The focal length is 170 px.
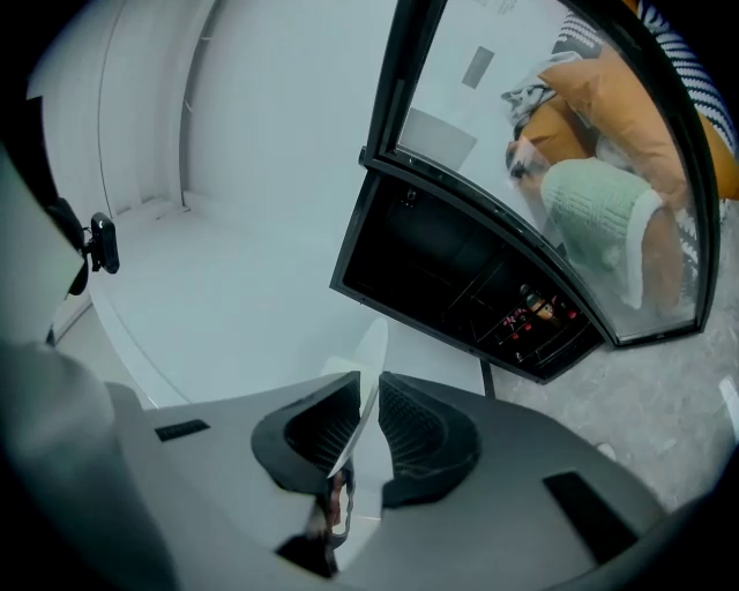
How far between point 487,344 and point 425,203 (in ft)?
1.77

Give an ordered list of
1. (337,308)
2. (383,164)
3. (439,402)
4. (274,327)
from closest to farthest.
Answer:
(439,402) → (383,164) → (274,327) → (337,308)

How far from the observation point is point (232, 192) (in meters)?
0.88

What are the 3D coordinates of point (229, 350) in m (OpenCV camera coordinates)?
(-0.559, 0.232, 0.556)

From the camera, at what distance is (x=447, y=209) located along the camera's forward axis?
55.4 cm

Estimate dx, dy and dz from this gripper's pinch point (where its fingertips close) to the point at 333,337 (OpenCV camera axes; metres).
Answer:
(-0.162, 0.153, 0.648)

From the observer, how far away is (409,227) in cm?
63.2

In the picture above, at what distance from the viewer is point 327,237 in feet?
2.97

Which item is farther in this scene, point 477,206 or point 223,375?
point 223,375

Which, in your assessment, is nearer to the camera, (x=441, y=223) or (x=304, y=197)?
(x=441, y=223)

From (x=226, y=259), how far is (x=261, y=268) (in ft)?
0.78

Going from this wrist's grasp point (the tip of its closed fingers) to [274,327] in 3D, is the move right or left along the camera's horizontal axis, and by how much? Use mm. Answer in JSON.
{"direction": "left", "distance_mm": 415}

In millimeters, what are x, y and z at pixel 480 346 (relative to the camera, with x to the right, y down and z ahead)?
(362, 182, 503)

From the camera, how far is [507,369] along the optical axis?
50.9 centimetres

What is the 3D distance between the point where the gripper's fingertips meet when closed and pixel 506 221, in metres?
0.32

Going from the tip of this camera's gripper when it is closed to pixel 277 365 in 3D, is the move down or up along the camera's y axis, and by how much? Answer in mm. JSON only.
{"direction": "down", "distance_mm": 232}

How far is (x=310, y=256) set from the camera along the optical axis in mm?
1008

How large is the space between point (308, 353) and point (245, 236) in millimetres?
950

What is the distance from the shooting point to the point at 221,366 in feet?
1.65

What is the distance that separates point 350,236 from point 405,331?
0.68m

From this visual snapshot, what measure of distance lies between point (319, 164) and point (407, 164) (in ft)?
2.24

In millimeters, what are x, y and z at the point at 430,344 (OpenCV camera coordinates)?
(327, 292, 910)

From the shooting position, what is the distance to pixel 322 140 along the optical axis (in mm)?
629

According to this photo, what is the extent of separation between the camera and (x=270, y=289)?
0.82 m

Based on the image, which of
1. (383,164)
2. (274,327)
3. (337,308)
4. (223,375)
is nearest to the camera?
(383,164)

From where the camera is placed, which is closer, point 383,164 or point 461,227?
point 383,164

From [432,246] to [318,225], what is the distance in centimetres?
60.2
